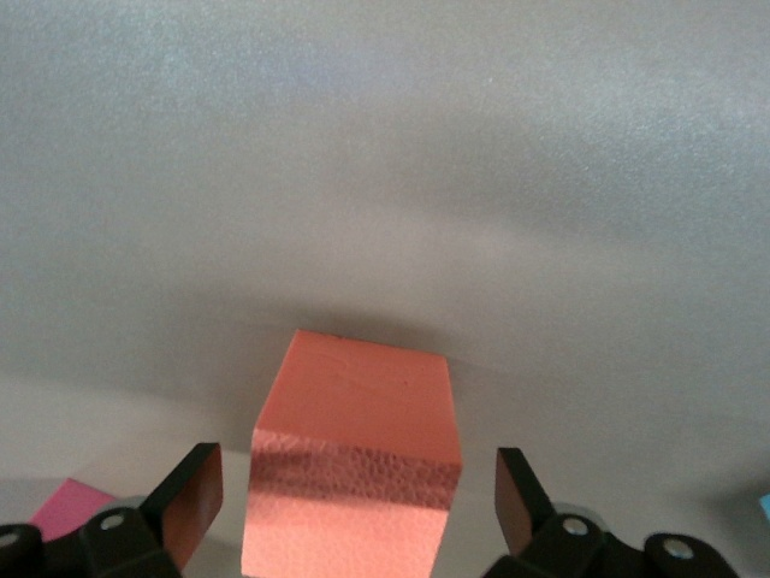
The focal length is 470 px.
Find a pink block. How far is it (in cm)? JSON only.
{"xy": [356, 464], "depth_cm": 12.9}
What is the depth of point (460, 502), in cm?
21.3
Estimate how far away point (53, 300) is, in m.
0.18
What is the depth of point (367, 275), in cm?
17.5
